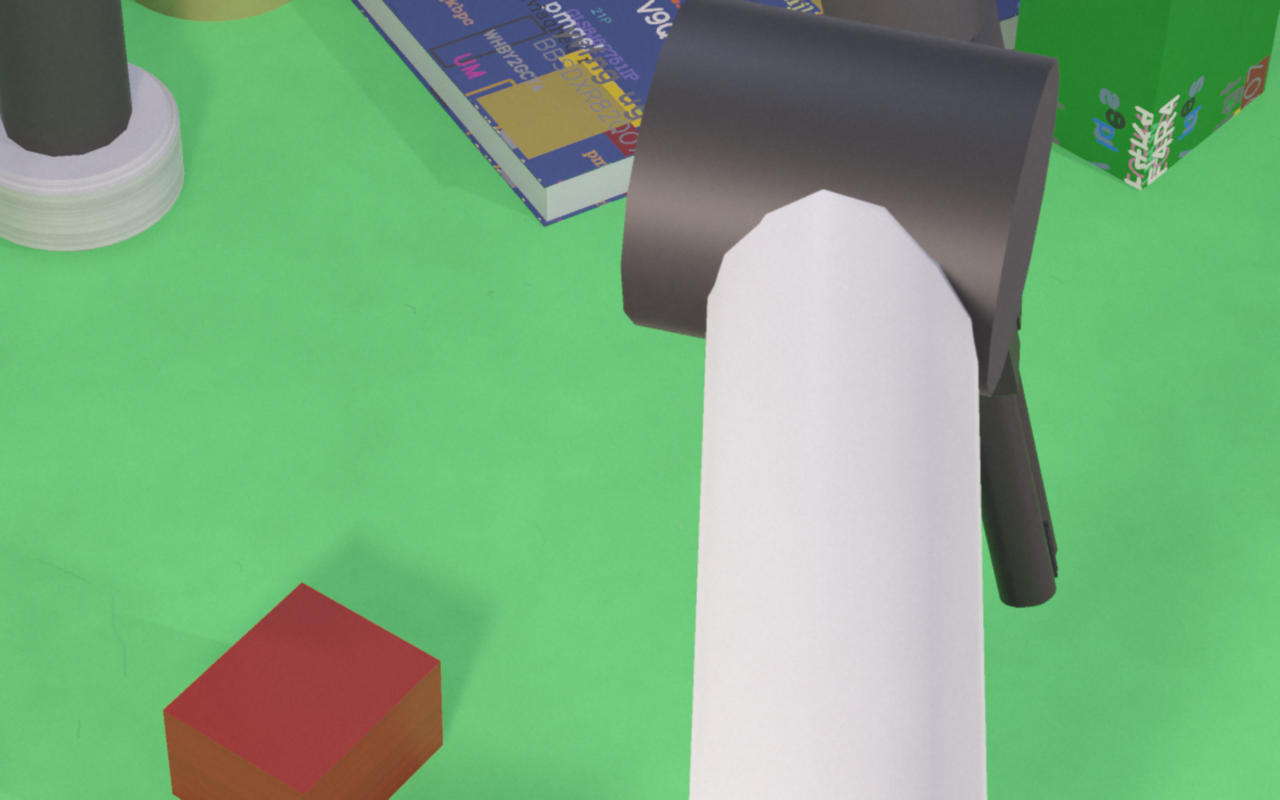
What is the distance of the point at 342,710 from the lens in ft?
3.537

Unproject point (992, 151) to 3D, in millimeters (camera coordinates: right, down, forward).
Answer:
(63, -44, 617)

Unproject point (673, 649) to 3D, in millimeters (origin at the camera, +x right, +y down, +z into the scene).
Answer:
(11, 83, 1154)

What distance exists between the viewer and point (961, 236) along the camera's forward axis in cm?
61.6

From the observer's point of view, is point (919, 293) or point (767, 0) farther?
point (767, 0)

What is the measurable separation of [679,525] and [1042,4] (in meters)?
0.264

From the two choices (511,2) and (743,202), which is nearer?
(743,202)

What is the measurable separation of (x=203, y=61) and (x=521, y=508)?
277mm

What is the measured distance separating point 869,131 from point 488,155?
0.721m

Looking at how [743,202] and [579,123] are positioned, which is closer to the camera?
[743,202]

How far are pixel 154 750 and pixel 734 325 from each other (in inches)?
21.54

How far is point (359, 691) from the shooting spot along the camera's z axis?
1084 millimetres

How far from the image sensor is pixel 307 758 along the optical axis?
1064mm

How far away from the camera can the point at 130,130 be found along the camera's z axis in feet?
4.222

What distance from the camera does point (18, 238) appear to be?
4.214 feet

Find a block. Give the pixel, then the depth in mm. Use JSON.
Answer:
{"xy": [306, 710], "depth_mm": 1078}

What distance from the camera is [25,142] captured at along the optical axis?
127.5 centimetres

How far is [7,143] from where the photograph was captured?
128.0 cm
